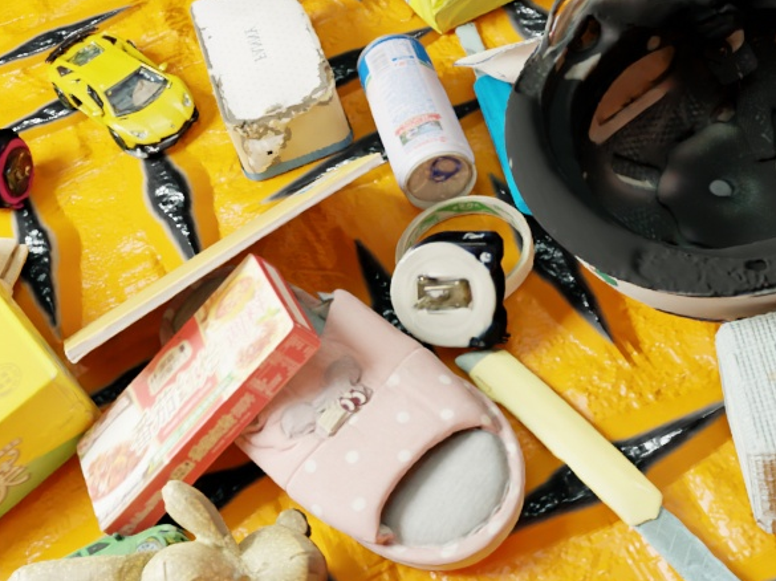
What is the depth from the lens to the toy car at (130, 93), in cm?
94.0
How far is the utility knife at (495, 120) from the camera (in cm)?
84.8
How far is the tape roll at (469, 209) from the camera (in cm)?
76.1
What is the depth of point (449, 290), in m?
0.692
